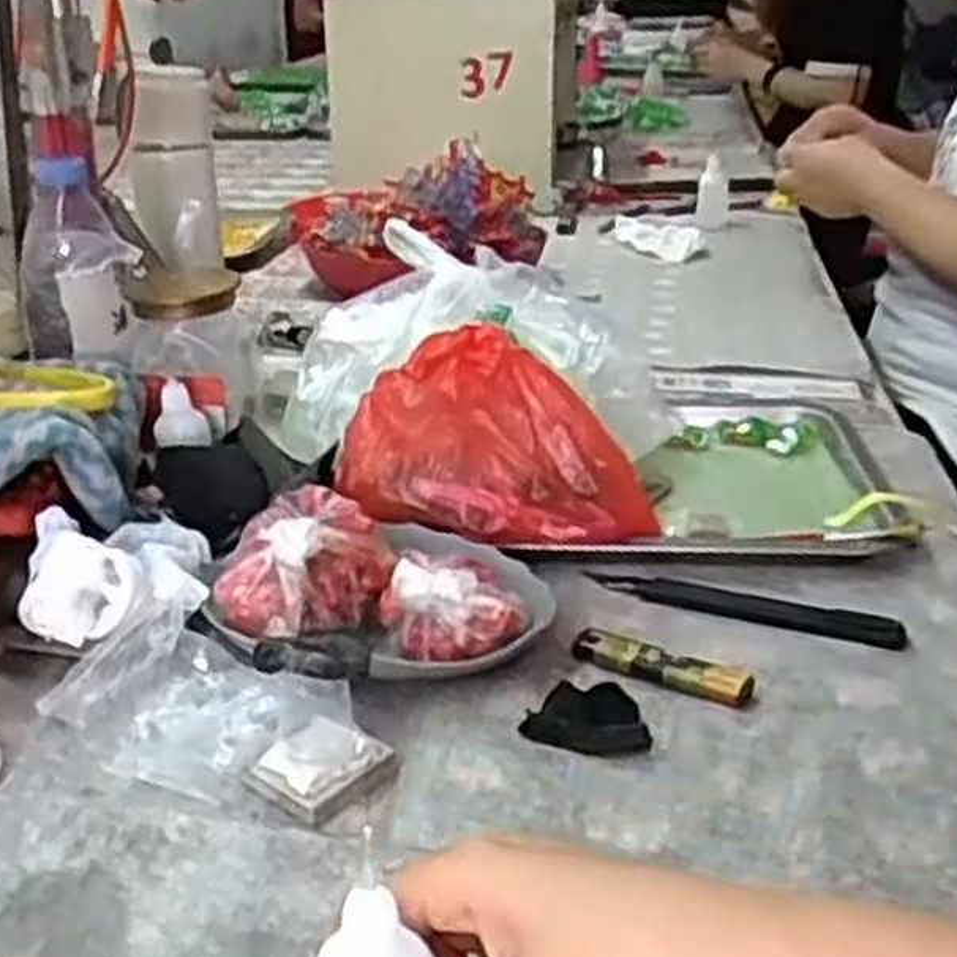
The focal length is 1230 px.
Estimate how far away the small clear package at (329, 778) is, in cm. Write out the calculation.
Edge pixels: (243, 780), (396, 757)
Physical size ~ 6.4 cm
Size in pixels = sqrt((396 - 243)**2 + (780 - 757)**2) = 155 px
Depth = focal length * physical size / size in pixels = 1230 * 6.4 / 155 = 50.8 cm
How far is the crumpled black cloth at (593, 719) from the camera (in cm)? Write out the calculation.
Edge pixels: (517, 729), (651, 734)
Physical size ~ 5.7 cm
Size in pixels = sqrt((651 - 517)**2 + (734 - 729)**2) = 134 px
Depth = focal length * physical size / size in pixels = 1230 * 5.7 / 134 = 52.3 cm
